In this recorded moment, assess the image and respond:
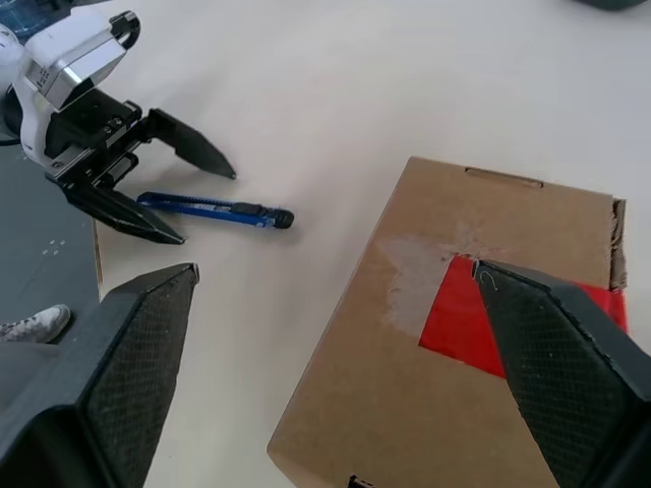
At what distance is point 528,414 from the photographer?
0.253 feet

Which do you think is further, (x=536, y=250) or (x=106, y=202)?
(x=106, y=202)

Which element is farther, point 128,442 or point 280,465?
point 280,465

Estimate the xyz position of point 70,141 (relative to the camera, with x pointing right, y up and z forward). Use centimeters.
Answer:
(-15.6, 6.5, 25.1)

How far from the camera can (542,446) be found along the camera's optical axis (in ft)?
0.238

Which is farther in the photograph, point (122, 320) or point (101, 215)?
point (101, 215)

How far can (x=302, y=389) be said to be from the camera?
136mm

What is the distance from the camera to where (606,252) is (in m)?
0.149

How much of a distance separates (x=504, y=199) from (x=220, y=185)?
0.647ft

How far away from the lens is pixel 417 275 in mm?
159

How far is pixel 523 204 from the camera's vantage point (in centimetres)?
17.0

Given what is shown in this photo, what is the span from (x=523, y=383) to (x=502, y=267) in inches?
1.00

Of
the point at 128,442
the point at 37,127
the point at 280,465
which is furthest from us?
the point at 37,127

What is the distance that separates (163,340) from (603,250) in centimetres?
15.7

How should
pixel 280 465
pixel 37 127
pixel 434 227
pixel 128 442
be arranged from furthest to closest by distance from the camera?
pixel 37 127 > pixel 434 227 > pixel 280 465 > pixel 128 442

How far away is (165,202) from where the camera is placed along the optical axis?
0.283m

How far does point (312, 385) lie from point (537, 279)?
0.275 feet

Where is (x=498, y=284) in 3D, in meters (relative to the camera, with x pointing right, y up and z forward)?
(0.041, -0.009, 0.090)

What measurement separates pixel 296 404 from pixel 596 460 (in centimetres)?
9.0

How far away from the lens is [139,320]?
0.224 ft

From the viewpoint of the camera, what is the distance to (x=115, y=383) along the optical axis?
6.0 cm

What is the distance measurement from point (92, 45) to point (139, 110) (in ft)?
0.234

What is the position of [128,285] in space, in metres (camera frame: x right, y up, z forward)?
(-0.037, -0.008, 0.078)
